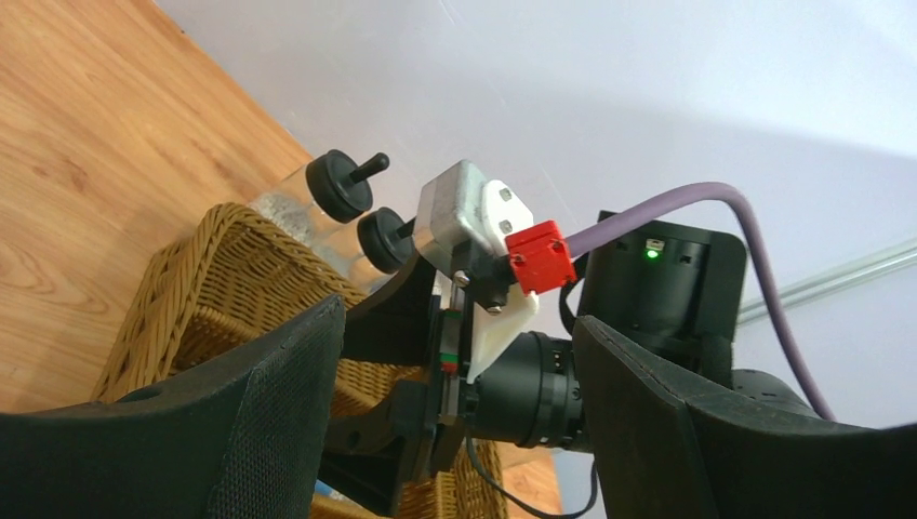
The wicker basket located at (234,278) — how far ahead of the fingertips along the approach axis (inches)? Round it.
6 in
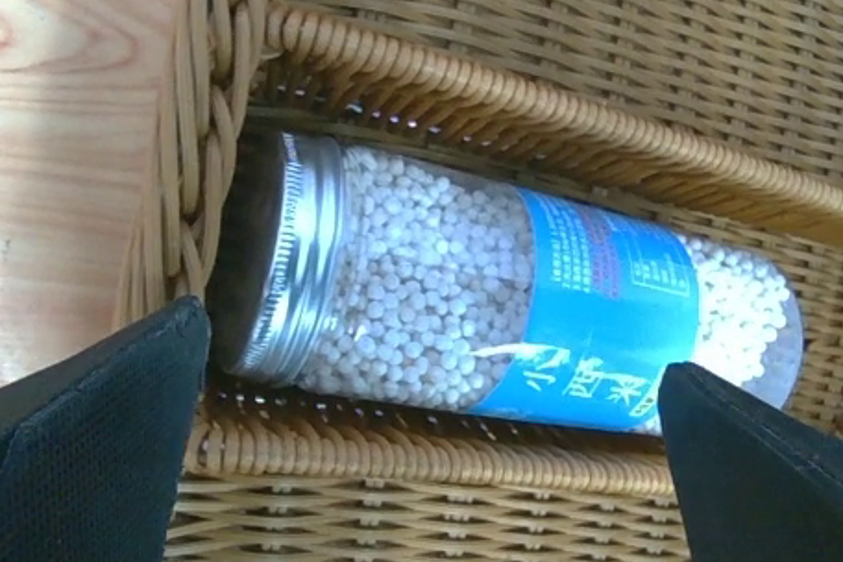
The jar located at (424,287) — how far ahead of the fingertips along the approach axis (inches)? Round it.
1 in
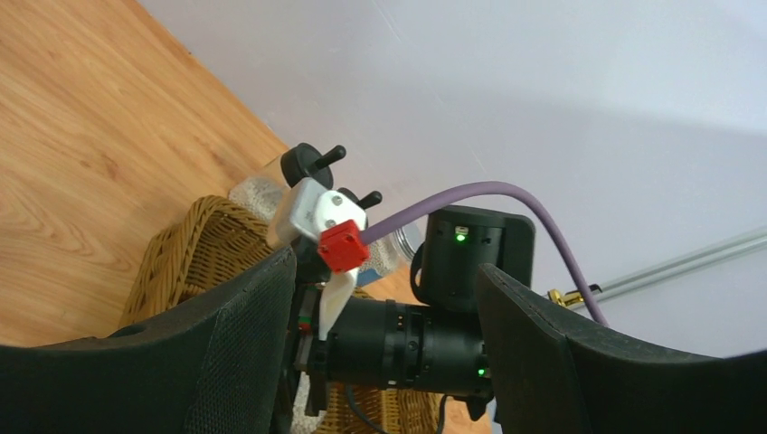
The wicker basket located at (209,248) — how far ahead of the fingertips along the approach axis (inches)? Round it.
6 in
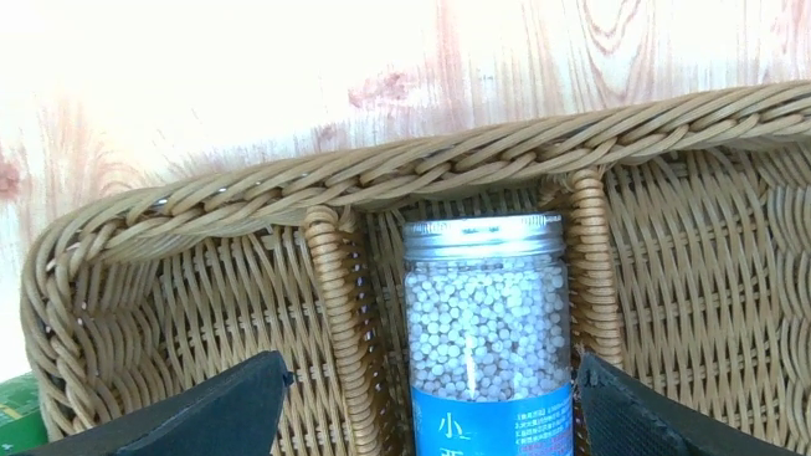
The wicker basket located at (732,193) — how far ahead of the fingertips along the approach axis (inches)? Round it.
4 in
